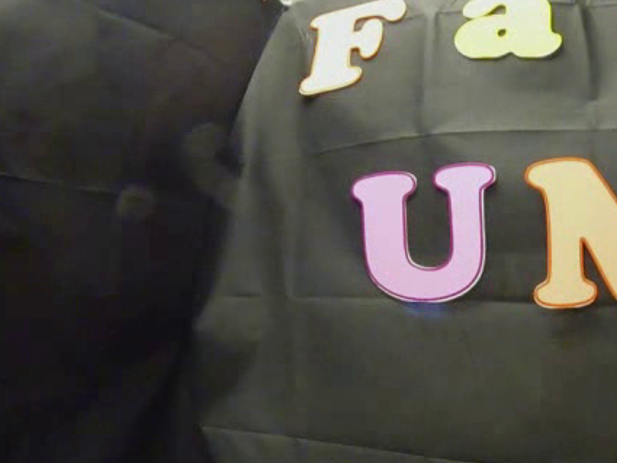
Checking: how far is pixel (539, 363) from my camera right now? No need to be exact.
It's about 0.68 m away.

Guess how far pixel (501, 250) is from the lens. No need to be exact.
That's 0.76 m.

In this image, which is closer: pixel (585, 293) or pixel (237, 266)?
Pixel (585, 293) is closer.

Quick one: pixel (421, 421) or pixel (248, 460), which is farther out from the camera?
Pixel (248, 460) is the more distant one.

